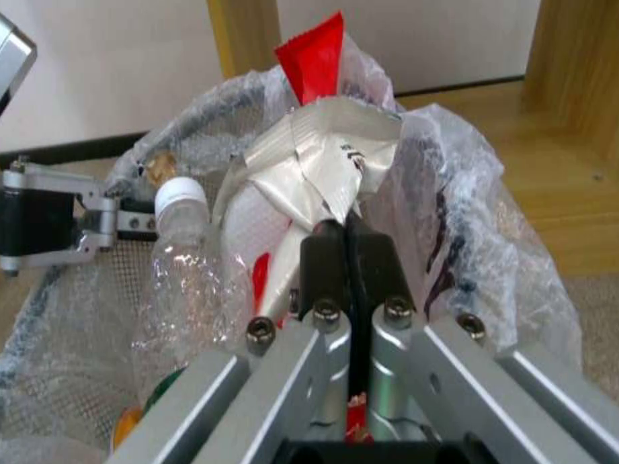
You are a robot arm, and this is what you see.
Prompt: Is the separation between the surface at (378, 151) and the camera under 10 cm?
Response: no

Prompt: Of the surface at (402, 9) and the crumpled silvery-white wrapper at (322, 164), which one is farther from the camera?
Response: surface at (402, 9)

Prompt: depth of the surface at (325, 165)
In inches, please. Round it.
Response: 5

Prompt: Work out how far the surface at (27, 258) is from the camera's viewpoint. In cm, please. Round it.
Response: 17

